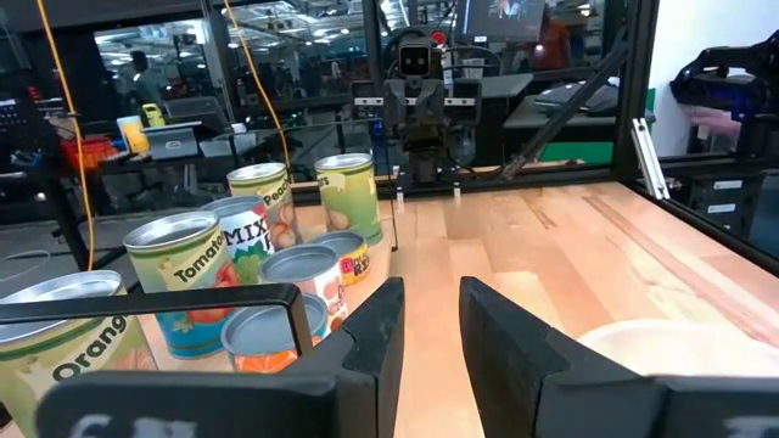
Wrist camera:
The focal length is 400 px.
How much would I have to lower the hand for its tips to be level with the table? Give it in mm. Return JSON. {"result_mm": 175}
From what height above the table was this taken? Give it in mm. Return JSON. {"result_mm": 233}
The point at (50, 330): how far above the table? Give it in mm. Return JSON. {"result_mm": 134}
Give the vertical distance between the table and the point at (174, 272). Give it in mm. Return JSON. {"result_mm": 118}
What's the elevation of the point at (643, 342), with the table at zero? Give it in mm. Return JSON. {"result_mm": 34}
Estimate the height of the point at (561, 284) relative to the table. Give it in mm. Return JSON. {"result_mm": 0}
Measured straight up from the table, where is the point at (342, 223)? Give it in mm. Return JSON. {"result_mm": 79}
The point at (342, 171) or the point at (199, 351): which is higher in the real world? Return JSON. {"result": "point at (342, 171)"}
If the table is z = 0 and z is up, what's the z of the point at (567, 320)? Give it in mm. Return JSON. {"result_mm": 0}
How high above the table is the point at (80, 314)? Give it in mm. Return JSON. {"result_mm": 139}
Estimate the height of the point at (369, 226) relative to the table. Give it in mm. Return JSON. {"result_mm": 69}
